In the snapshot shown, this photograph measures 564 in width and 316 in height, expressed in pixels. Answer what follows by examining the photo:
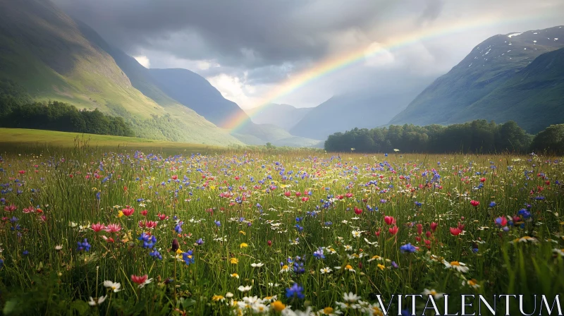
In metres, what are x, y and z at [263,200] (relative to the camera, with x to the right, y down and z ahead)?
(-0.42, 0.96, 5.67)

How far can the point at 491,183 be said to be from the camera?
572 cm

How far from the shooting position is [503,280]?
6.59 feet

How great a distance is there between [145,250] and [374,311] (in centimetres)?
228

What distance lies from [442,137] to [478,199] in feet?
162

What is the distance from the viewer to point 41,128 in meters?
62.7

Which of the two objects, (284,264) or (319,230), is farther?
(319,230)

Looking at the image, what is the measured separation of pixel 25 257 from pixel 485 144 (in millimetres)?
53545

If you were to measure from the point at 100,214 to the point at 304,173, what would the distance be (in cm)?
484

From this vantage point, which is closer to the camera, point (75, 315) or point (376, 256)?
point (75, 315)

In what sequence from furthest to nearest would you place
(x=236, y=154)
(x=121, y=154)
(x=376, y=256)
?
(x=236, y=154) → (x=121, y=154) → (x=376, y=256)

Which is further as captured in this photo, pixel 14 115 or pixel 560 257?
pixel 14 115

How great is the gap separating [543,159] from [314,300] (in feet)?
40.3

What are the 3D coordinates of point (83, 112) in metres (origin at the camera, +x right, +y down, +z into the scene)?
(-58.57, -13.42, 74.19)

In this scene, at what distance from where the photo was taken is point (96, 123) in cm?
7312

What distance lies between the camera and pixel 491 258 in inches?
100

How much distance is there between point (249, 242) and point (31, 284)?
227 cm

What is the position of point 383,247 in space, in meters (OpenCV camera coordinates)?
(1.26, 1.11, 3.14)

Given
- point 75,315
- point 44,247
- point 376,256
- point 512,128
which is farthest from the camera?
point 512,128

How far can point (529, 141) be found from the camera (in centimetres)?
4328

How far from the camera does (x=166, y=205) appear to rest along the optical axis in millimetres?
4730

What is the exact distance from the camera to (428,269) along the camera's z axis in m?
2.63

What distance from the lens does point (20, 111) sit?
65.0 meters
